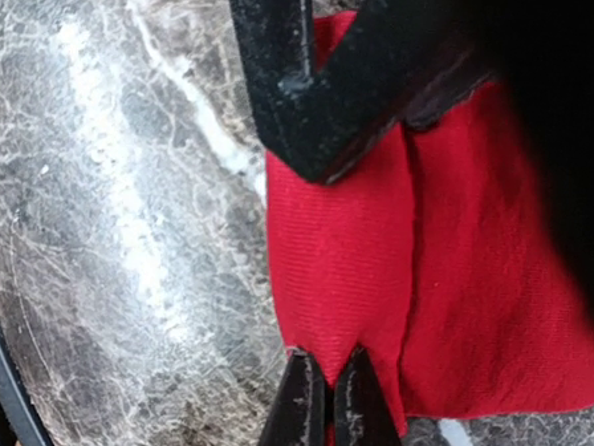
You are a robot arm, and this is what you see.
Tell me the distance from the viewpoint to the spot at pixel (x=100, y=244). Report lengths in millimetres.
98
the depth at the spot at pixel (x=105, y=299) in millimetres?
98
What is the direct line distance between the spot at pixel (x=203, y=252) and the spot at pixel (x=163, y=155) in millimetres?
23
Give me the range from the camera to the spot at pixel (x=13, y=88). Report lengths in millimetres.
97
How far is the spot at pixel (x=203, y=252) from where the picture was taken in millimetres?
99
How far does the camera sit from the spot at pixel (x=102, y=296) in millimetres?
98
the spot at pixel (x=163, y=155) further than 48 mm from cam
yes
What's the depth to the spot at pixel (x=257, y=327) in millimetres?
99
